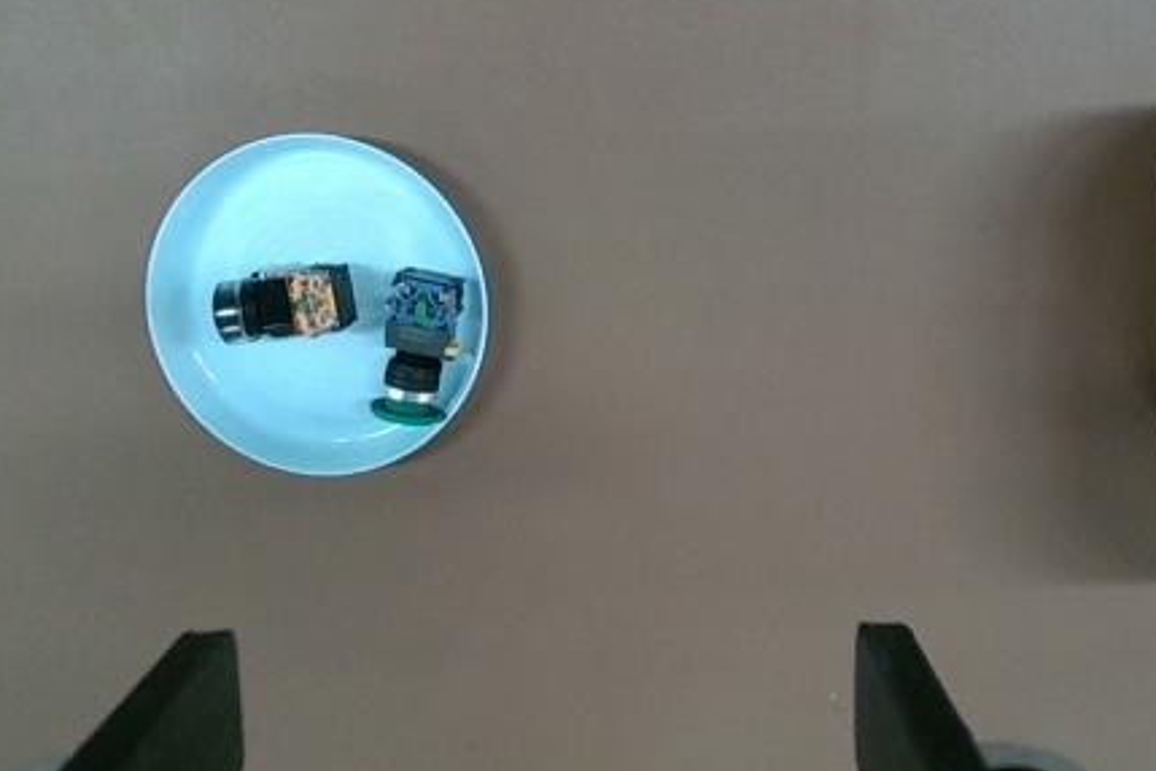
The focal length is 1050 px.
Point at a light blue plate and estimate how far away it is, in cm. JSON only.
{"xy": [292, 198], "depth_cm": 56.0}
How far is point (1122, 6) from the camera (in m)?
0.522
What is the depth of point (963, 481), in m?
0.563
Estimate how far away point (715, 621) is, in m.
0.583
